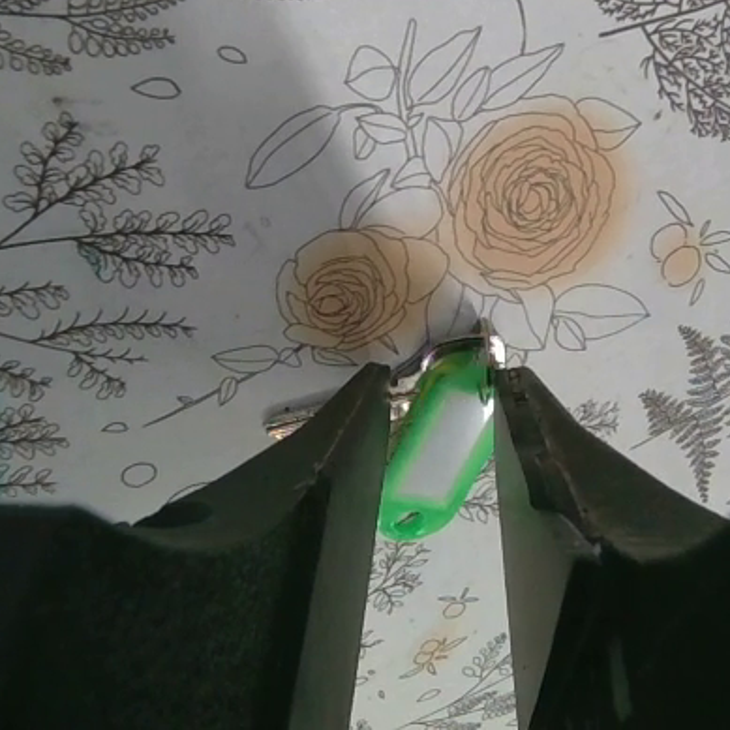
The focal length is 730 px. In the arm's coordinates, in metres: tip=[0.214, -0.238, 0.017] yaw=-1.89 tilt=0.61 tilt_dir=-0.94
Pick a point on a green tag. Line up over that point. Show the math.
Green tag: at (443, 449)
Going straight down, the gripper lands at: (426, 368)
Offset right in the image ≈ 0.003 m
Offset up in the image ≈ -0.020 m
Image right, in the arm's axes = (cos(yaw), sin(yaw)) = (cos(-1.89), sin(-1.89)) = (-0.314, -0.949)
Image up, in the arm's axes = (-sin(yaw), cos(yaw)) = (0.949, -0.314)
Move = offset right · image right + offset up · image up = 0.003 · (-0.314, -0.949) + (-0.020) · (0.949, -0.314) = (-0.020, 0.003) m
Goal = tip + move = (0.214, -0.238) + (-0.020, 0.003) = (0.194, -0.235) m
Length of the move = √((-0.020)² + 0.003²) = 0.02022 m
Lined up before moving (within 0.02 m)? 0.02022 ≥ 0.02, so no
